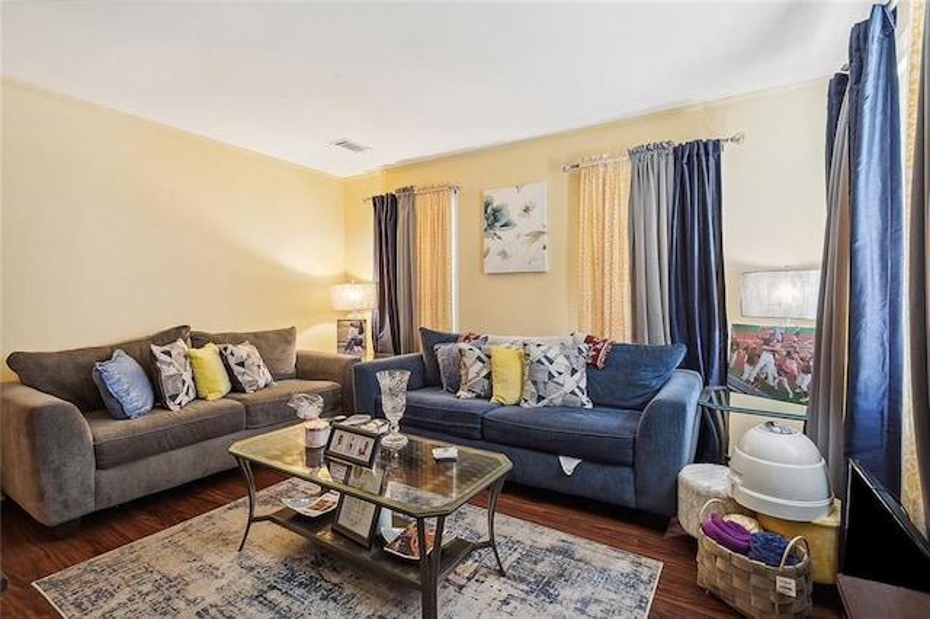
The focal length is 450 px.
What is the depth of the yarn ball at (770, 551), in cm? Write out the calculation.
Edges: (748, 557), (798, 557)
Actual size ≈ 17.3 cm
Size in pixels = 798 − 748 = 50 px
Distance from the camera = focal length × actual size / size in pixels = 450 × 17.3 / 50 = 155.7 cm
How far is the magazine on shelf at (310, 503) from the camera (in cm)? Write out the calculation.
Edges: (282, 502), (339, 494)
Actual size ≈ 26.5 cm
Size in pixels = √((339 − 282)² + (502 − 494)²) = 58 px
Distance from the camera = focal length × actual size / size in pixels = 450 × 26.5 / 58 = 205.6 cm
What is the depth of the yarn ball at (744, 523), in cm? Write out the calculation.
Edges: (727, 514), (761, 530)
Actual size ≈ 14.5 cm
Size in pixels = √((761 − 727)² + (530 − 514)²) = 38 px
Distance from the camera = focal length × actual size / size in pixels = 450 × 14.5 / 38 = 171.7 cm
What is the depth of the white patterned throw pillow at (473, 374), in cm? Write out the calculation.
Edges: (472, 343), (469, 398)
Actual size ≈ 37.0 cm
Size in pixels = √((472 − 469)² + (398 − 343)²) = 55 px
Distance from the camera = focal length × actual size / size in pixels = 450 × 37.0 / 55 = 302.7 cm
